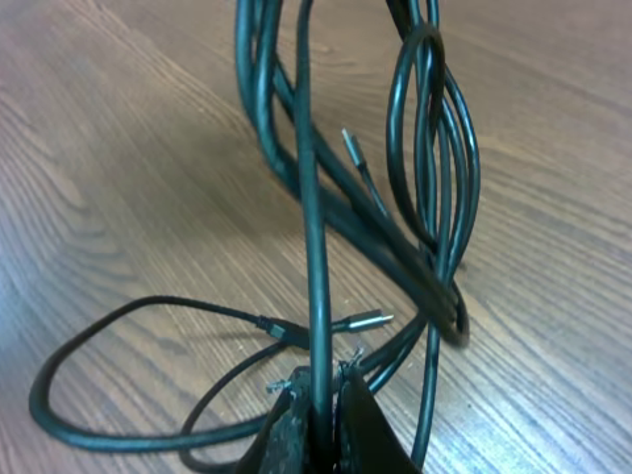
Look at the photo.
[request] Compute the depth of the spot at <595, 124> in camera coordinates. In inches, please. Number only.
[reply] 12.8
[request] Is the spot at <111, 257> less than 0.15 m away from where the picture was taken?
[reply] no
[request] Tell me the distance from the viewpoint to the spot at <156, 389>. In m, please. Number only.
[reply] 0.282
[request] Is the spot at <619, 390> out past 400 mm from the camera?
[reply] no
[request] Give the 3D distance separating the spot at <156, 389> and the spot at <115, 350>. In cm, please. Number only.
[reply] 4.6
